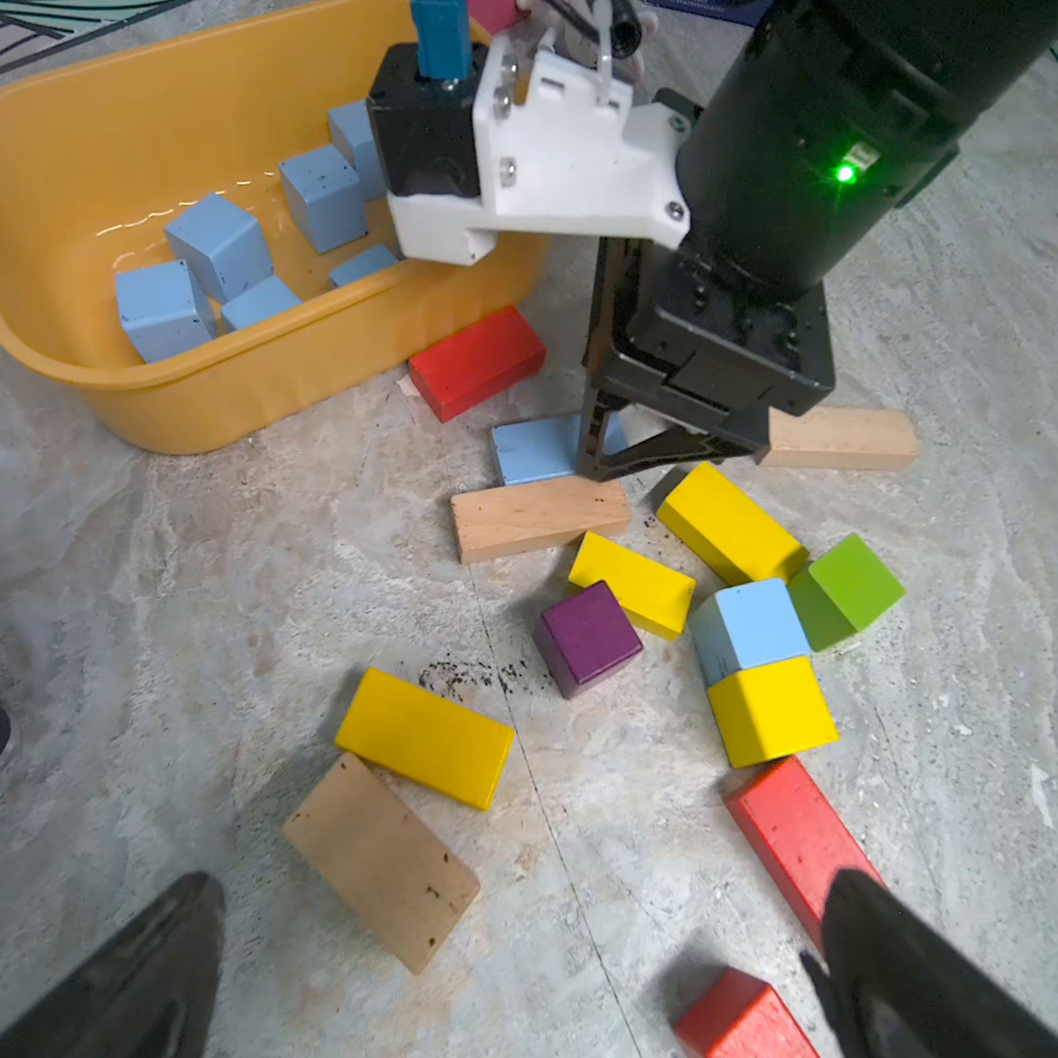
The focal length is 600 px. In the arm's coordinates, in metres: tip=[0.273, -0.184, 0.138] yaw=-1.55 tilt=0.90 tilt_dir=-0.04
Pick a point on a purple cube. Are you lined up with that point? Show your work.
Purple cube: pixel (589, 640)
Where the gripper would land, going straight down: (495, 865)
Gap right in the image: about 0.033 m
Gap up in the image: about 0.069 m
Image right, in the arm's axes = (cos(yaw), sin(yaw)) = (cos(-1.55), sin(-1.55)) = (0.021, -1.000)
Image up, in the arm's axes = (-sin(yaw), cos(yaw)) = (1.000, 0.021)
Move = gap right * image right + gap up * image up = 0.033 * (0.021, -1.000) + 0.069 * (1.000, 0.021) = (0.070, -0.032) m
New position = tip + move = (0.273, -0.184) + (0.070, -0.032) = (0.343, -0.216) m
Distance to move = sqrt(0.070^2 + (-0.032)^2) = 0.077 m
Lined up (within 0.02 m)? 0.077 >= 0.02, so no
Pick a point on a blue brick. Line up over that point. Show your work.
Blue brick: pixel (744, 625)
Where the gripper would land, going straight down: (495, 865)
Gap right in the image: about 0.093 m
Gap up in the image: about 0.076 m
Image right, in the arm's axes = (cos(yaw), sin(yaw)) = (cos(-1.55), sin(-1.55)) = (0.021, -1.000)
Image up, in the arm's axes = (-sin(yaw), cos(yaw)) = (1.000, 0.021)
Move = gap right * image right + gap up * image up = 0.093 * (0.021, -1.000) + 0.076 * (1.000, 0.021) = (0.078, -0.091) m
New position = tip + move = (0.273, -0.184) + (0.078, -0.091) = (0.351, -0.275) m
Distance to move = sqrt(0.078^2 + (-0.091)^2) = 0.120 m
Lined up already (within 0.02 m)? 0.120 >= 0.02, so no
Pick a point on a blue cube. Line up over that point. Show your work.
Blue cube: pixel (165, 307)
Where the gripper would land, going straight down: (495, 865)
Gap right in the image: about -0.144 m
Gap up in the image: about 0.201 m
Image right, in the arm's axes = (cos(yaw), sin(yaw)) = (cos(-1.55), sin(-1.55)) = (0.021, -1.000)
Image up, in the arm's axes = (-sin(yaw), cos(yaw)) = (1.000, 0.021)
Move = gap right * image right + gap up * image up = -0.144 * (0.021, -1.000) + 0.201 * (1.000, 0.021) = (0.198, 0.148) m
New position = tip + move = (0.273, -0.184) + (0.198, 0.148) = (0.471, -0.036) m
Distance to move = sqrt(0.198^2 + 0.148^2) = 0.247 m
Lined up already (within 0.02 m)? 0.247 >= 0.02, so no
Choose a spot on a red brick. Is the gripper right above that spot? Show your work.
Red brick: pixel (493, 352)
Where the gripper would land, going straight down: (495, 865)
Gap right in the image: about -0.004 m
Gap up in the image: about 0.206 m
Image right, in the arm's axes = (cos(yaw), sin(yaw)) = (cos(-1.55), sin(-1.55)) = (0.021, -1.000)
Image up, in the arm's axes = (-sin(yaw), cos(yaw)) = (1.000, 0.021)
Move = gap right * image right + gap up * image up = -0.004 * (0.021, -1.000) + 0.206 * (1.000, 0.021) = (0.206, 0.008) m
New position = tip + move = (0.273, -0.184) + (0.206, 0.008) = (0.479, -0.176) m
Distance to move = sqrt(0.206^2 + 0.008^2) = 0.206 m
Lined up (within 0.02 m)? 0.206 >= 0.02, so no
